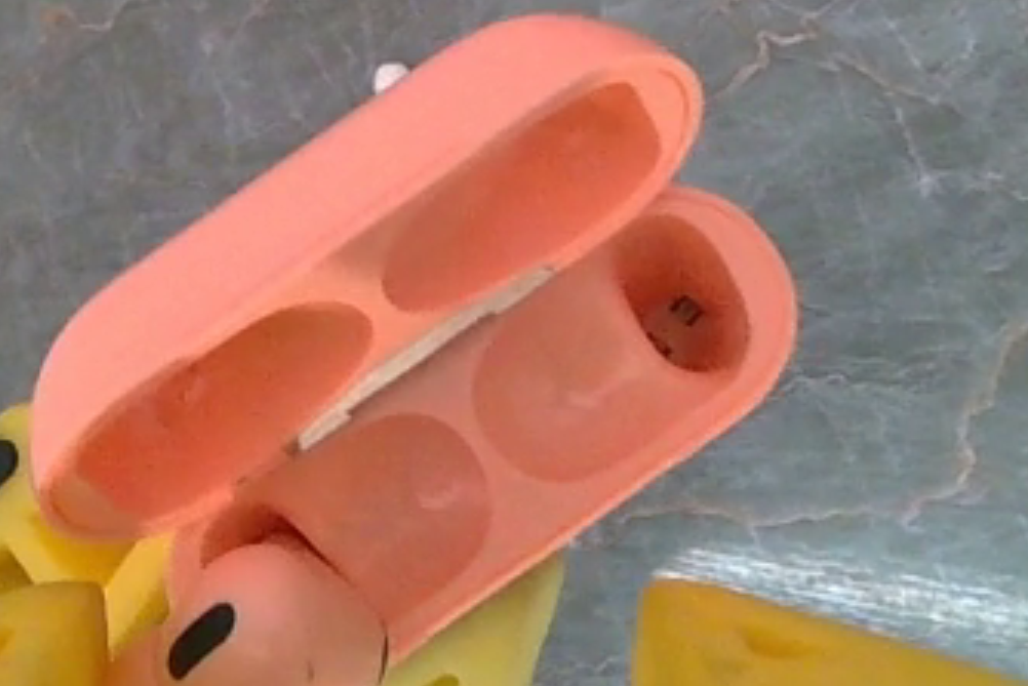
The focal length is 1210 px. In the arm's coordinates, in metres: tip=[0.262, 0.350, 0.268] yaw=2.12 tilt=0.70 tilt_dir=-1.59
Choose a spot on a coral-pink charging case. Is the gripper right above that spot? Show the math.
Coral-pink charging case: at (460, 324)
Going straight down, the gripper lands at: (425, 604)
Gap right in the picture ~ 0.000 m
Gap up in the picture ~ 0.023 m
Picture right, in the arm's axes = (cos(yaw), sin(yaw)) = (cos(2.12), sin(2.12)) = (-0.522, 0.853)
Picture up, in the arm's axes = (-sin(yaw), cos(yaw)) = (-0.853, -0.522)
Move = gap right * picture right + gap up * picture up = 0.000 * (-0.522, 0.853) + 0.023 * (-0.853, -0.522) = (-0.020, -0.012) m
New position = tip + move = (0.262, 0.350) + (-0.020, -0.012) = (0.242, 0.338) m
Distance to move = sqrt((-0.020)**2 + (-0.012)**2) = 0.023 m
Lined up (within 0.02 m)? 0.023 >= 0.02, so no
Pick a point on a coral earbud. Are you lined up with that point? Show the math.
Coral earbud: at (269, 653)
Going straight down, the gripper lands at: (425, 604)
Gap right in the picture ~ -0.008 m
Gap up in the picture ~ -0.002 m
Picture right, in the arm's axes = (cos(yaw), sin(yaw)) = (cos(2.12), sin(2.12)) = (-0.522, 0.853)
Picture up, in the arm's axes = (-sin(yaw), cos(yaw)) = (-0.853, -0.522)
Move = gap right * picture right + gap up * picture up = -0.008 * (-0.522, 0.853) + (-0.002) * (-0.853, -0.522) = (0.006, -0.006) m
New position = tip + move = (0.262, 0.350) + (0.006, -0.006) = (0.268, 0.344) m
Distance to move = sqrt(0.006**2 + (-0.006)**2) = 0.008 m
Lined up (within 0.02 m)? 0.008 < 0.02, so yes
